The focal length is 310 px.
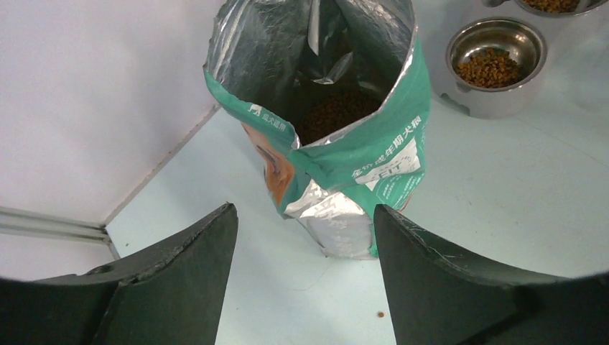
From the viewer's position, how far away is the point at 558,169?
42.8 centimetres

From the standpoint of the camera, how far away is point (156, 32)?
0.507 meters

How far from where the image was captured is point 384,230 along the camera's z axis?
0.421ft

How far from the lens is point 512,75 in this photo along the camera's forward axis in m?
0.465

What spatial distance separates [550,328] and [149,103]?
0.646m

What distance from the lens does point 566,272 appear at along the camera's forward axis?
1.279 feet

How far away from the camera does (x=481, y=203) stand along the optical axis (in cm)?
44.5

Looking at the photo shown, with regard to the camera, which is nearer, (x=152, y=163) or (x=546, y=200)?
(x=546, y=200)

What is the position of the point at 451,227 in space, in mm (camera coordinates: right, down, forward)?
(211, 79, 448)

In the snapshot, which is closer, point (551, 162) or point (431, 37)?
point (551, 162)

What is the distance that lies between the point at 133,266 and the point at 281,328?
1.511ft

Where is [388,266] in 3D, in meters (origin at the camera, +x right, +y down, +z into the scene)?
(0.032, 0.037, 0.122)

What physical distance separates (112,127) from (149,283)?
59.7 centimetres

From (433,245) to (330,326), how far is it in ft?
1.378

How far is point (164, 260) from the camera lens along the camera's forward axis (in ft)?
0.264

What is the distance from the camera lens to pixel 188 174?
63.6 cm

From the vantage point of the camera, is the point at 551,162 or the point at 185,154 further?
the point at 185,154
